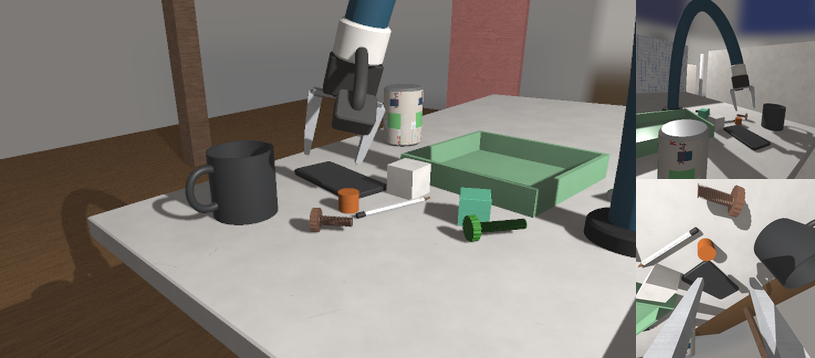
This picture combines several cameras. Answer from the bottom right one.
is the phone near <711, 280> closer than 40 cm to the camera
yes
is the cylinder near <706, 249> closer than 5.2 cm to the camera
no
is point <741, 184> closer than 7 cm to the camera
no
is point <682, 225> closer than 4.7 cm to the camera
no
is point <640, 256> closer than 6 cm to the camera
no
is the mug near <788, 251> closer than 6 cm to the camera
no
